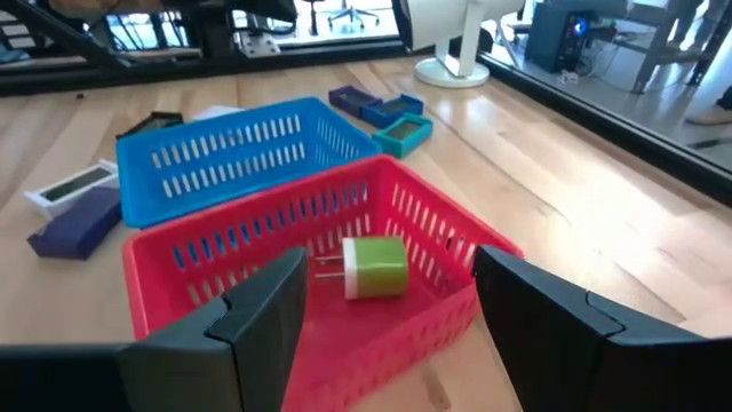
**How far to the left or right of where the gripper is pointing is the red basket at (x=199, y=253)? Report lengths in cm.**
9.9 cm to the left

**How far is it, along the gripper's heading, from the fingertips to the red basket at (x=199, y=253)? Report lengths in cm.**
about 8.1 cm

**The white charger block at (x=54, y=198) - right of the hand or not?**
no

**How far forward along the tool axis does the white charger block at (x=54, y=198) sit relative to the gripper's fingertips? Report lengths in cm.**
about 16.9 cm

